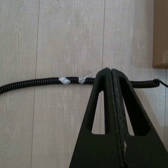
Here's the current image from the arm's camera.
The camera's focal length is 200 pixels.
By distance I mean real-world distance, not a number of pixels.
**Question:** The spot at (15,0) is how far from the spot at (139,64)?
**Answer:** 16.3 inches or so.

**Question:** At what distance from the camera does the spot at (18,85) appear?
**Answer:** Estimated at 23.1 inches.

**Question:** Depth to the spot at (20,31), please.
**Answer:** The depth is 23.4 inches.

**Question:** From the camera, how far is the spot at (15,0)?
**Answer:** About 23.2 inches.

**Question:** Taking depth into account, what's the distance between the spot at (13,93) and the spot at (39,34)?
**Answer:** 7.6 inches or so.

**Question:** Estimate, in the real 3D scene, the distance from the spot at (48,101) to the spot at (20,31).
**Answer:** Looks like 8.8 inches.

